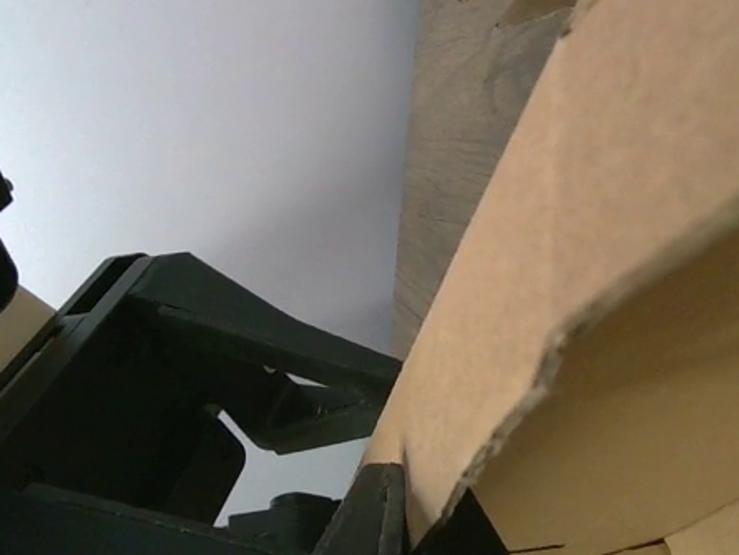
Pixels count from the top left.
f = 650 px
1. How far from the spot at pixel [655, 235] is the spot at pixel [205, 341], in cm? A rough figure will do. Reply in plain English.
Straight-line distance, the spot at pixel [205, 341] to the spot at pixel [655, 235]: 13 cm.
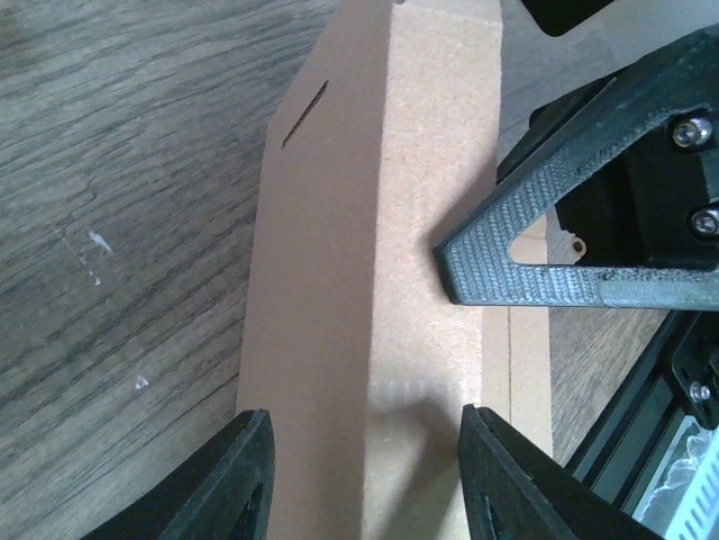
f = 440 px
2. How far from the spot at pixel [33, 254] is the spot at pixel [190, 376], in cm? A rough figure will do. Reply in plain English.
Straight-line distance, the spot at pixel [190, 376] to the spot at pixel [33, 254]: 8 cm.
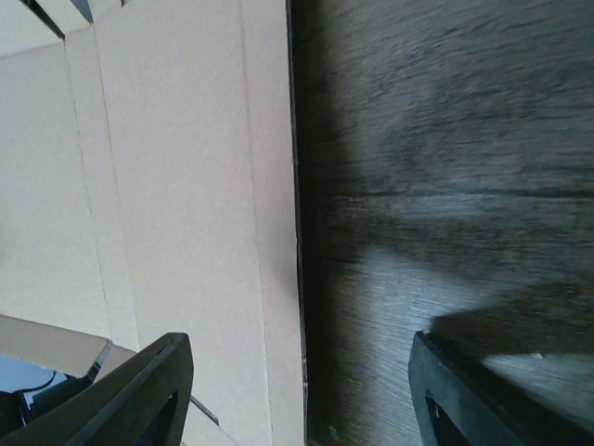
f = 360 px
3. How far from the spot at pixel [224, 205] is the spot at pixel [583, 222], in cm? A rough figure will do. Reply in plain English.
Straight-line distance, the spot at pixel [583, 222] to the spot at pixel [224, 205]: 11 cm.
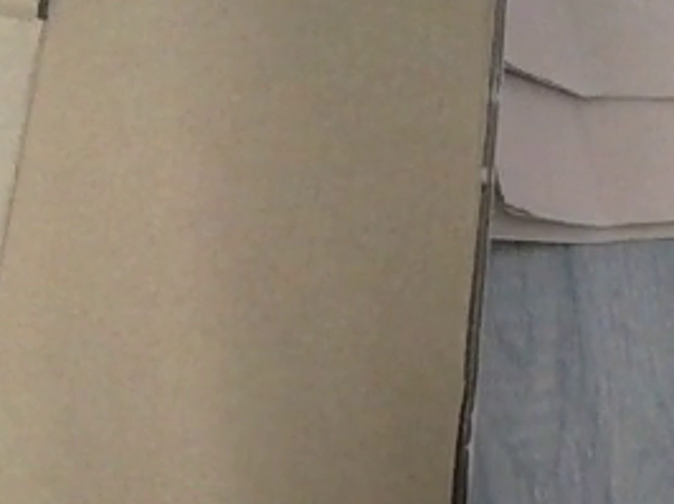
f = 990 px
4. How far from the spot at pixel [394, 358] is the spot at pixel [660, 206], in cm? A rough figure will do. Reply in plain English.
Straight-line distance, the spot at pixel [660, 206] to the spot at pixel [394, 358]: 22 cm.
